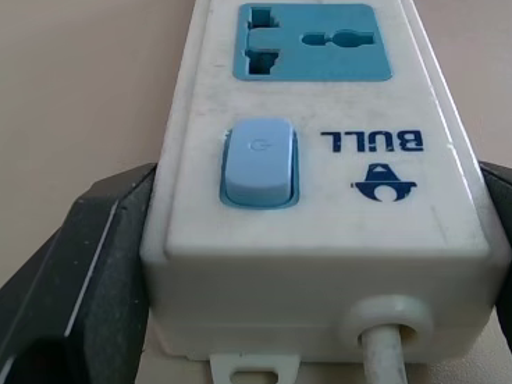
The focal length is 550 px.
**Question:** Does the pale blue end switch near (259, 157) need a bigger clear spot on the shelf than the power strip near (322, 208) before the robot sets it down?
**Answer:** no

**Question:** If the arm's fingers were set just wide enough for the pale blue end switch near (259, 157), would they be too narrow for the power strip near (322, 208)?
**Answer:** yes

